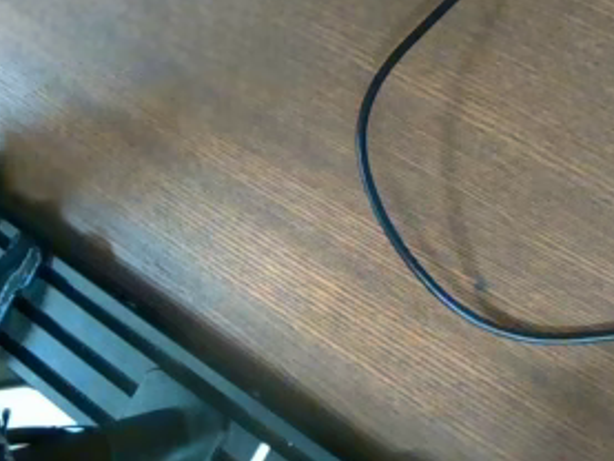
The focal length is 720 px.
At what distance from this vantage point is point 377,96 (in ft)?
1.089

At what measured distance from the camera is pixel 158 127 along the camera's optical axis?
0.373 metres

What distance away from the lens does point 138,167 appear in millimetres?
375

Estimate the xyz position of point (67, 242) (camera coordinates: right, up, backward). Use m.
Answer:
(-0.125, -0.006, -0.387)

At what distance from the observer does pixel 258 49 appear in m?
0.356

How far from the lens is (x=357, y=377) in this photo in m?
0.325

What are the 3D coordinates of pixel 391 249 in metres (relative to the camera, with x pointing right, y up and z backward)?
(0.038, -0.008, -0.324)

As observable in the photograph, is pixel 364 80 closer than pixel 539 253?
No

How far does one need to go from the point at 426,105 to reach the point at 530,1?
6.6cm

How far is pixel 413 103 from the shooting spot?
1.068 ft

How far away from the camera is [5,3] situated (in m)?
0.418

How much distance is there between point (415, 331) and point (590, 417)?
0.258 ft

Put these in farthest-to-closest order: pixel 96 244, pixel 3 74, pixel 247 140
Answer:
pixel 3 74 → pixel 96 244 → pixel 247 140

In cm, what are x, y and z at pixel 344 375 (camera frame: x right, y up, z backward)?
(1.7, -6.4, -32.7)

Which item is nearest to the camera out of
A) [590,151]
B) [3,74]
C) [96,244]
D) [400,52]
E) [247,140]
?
[590,151]

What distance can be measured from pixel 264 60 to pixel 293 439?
0.586 ft

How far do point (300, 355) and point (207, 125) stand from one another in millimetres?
123

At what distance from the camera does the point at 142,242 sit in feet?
1.214

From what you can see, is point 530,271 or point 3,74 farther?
point 3,74

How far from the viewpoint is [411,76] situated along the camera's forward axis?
32.7 centimetres

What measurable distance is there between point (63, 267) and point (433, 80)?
0.659ft

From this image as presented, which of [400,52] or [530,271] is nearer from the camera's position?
[530,271]

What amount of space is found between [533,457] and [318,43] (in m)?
0.209
